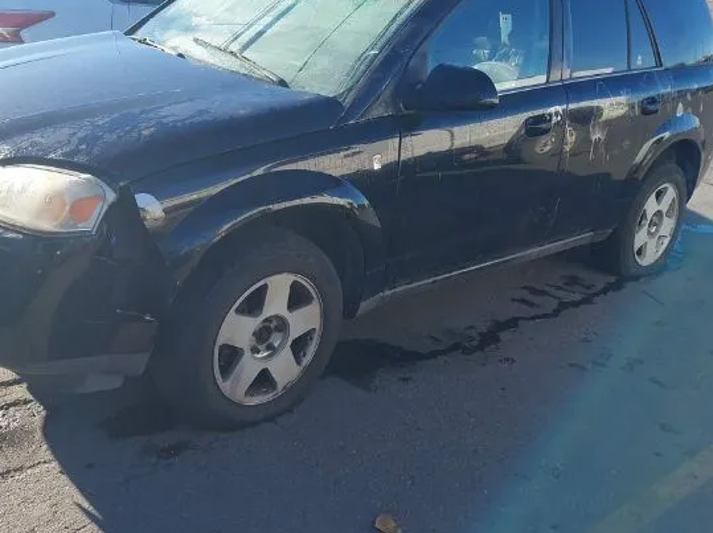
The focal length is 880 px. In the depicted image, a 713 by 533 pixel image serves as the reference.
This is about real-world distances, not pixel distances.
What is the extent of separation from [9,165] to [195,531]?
1358mm

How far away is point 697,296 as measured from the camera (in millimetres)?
5434

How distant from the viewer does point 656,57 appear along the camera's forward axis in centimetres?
518

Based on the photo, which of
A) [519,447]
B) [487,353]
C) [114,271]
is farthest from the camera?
[487,353]

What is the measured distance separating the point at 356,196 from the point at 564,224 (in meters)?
1.68

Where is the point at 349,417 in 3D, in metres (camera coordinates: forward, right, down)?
(3.68, -0.03, 0.62)

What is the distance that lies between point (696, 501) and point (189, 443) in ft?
6.28

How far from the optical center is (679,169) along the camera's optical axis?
221 inches

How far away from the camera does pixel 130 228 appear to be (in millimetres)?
2916

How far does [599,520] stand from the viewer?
3.19 meters

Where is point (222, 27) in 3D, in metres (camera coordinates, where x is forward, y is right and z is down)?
(4.22, -0.64, -1.16)

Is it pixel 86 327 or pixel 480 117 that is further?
pixel 480 117

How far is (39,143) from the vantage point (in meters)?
3.02

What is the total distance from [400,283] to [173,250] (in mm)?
1270

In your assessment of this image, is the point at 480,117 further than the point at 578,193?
No

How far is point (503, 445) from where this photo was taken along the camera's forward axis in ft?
11.8

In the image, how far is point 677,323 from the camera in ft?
16.4

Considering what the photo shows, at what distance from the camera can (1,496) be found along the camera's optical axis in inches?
118

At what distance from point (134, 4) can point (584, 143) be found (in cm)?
435

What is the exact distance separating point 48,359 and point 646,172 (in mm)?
3689

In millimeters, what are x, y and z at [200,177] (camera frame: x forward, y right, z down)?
(3060, -542, -309)

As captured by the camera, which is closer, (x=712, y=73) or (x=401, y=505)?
(x=401, y=505)

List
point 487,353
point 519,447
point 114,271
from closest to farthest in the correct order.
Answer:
point 114,271 → point 519,447 → point 487,353
